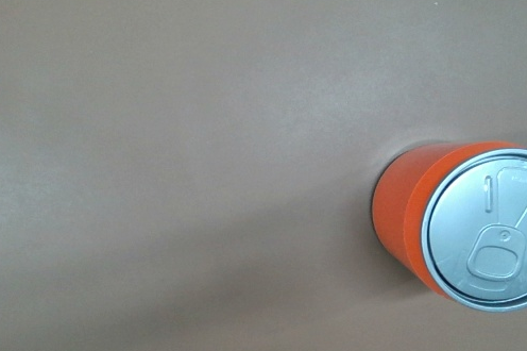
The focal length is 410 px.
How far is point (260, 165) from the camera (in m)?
0.58
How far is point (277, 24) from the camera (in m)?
0.55
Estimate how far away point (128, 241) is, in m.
0.61
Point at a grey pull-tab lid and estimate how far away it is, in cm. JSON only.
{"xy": [504, 233], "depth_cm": 41.5}
